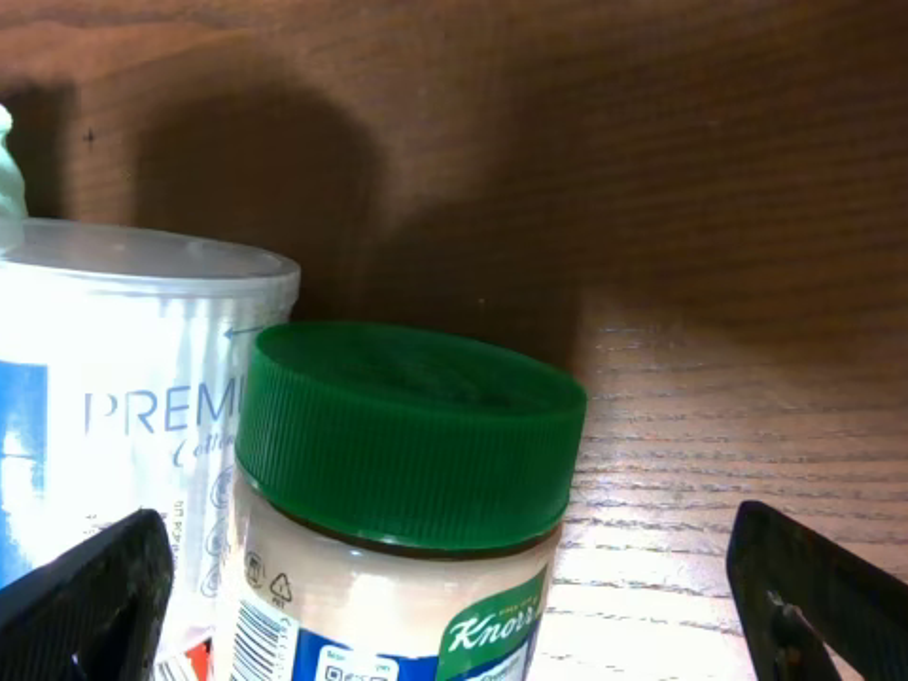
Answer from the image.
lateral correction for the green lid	left 0.4 cm
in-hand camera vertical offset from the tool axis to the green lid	up 1.9 cm
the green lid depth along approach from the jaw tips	0.6 cm
